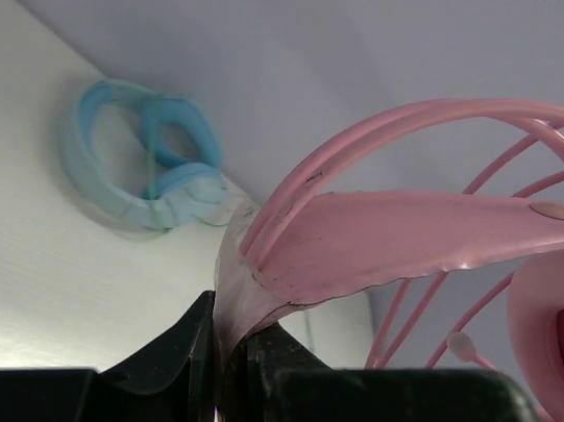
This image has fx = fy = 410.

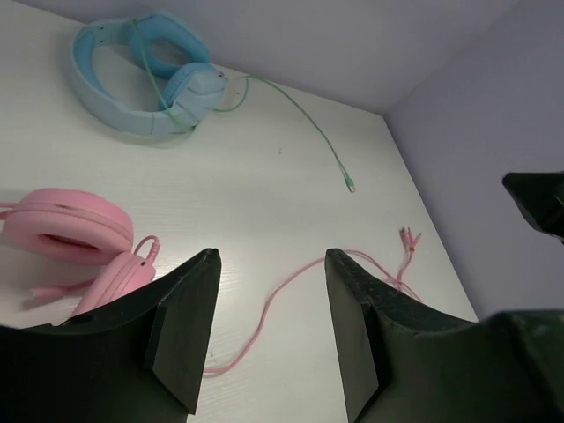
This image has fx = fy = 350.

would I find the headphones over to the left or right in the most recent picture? Left
